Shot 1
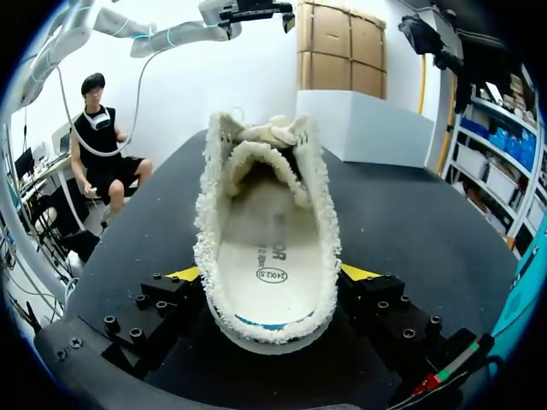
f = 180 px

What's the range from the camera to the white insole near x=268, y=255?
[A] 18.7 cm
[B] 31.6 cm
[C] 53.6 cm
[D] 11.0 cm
[D] 11.0 cm
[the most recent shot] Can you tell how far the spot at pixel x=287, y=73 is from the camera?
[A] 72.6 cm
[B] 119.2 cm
[B] 119.2 cm
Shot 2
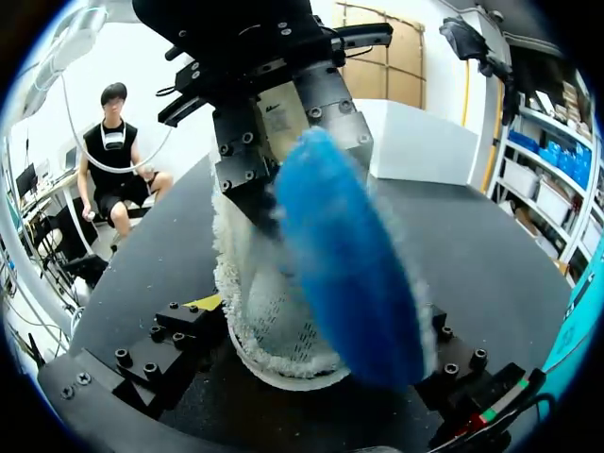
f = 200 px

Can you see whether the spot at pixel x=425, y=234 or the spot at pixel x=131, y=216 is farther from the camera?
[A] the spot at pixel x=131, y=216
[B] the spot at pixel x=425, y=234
[A] the spot at pixel x=131, y=216
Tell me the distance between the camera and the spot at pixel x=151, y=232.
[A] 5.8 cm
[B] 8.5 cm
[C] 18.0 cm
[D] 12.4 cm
[C] 18.0 cm
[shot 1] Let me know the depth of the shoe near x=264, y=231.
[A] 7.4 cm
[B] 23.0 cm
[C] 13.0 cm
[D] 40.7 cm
[C] 13.0 cm
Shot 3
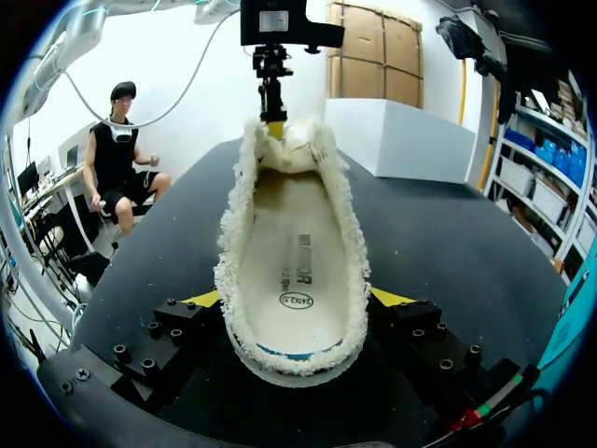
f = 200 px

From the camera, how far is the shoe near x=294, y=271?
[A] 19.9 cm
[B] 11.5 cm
[B] 11.5 cm
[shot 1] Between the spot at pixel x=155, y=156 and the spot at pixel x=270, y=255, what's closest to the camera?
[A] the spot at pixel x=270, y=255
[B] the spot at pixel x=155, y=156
[A] the spot at pixel x=270, y=255
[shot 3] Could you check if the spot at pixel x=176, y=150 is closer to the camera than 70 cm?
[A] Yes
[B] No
[B] No
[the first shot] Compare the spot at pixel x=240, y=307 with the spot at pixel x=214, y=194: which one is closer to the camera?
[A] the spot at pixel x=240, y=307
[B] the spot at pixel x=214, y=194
[A] the spot at pixel x=240, y=307
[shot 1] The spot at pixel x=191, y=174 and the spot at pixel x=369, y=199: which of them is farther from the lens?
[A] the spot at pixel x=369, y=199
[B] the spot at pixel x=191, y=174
[B] the spot at pixel x=191, y=174
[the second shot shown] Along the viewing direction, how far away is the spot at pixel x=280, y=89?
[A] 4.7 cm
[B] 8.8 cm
[B] 8.8 cm
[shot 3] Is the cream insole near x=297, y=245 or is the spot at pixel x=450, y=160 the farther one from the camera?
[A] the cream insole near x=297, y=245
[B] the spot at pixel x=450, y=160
[B] the spot at pixel x=450, y=160
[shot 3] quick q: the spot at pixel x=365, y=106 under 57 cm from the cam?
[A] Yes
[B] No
[A] Yes
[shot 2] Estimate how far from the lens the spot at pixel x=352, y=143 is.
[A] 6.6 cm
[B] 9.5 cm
[A] 6.6 cm
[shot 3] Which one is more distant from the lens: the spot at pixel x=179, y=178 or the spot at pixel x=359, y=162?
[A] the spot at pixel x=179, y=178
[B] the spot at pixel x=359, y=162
[B] the spot at pixel x=359, y=162
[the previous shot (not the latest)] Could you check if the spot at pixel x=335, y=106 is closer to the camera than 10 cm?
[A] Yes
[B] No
[A] Yes
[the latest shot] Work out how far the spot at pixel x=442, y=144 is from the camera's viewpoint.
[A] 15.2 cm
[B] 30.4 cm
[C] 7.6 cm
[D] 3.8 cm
[B] 30.4 cm
